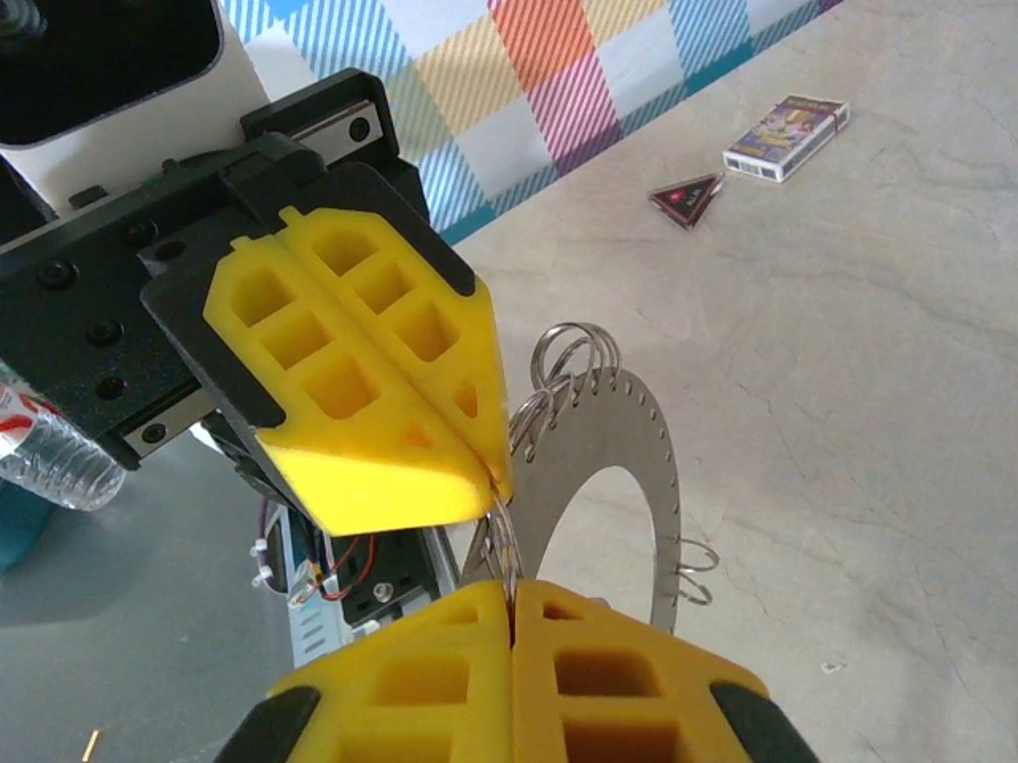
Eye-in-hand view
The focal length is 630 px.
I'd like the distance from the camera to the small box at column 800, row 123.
52.9 cm.

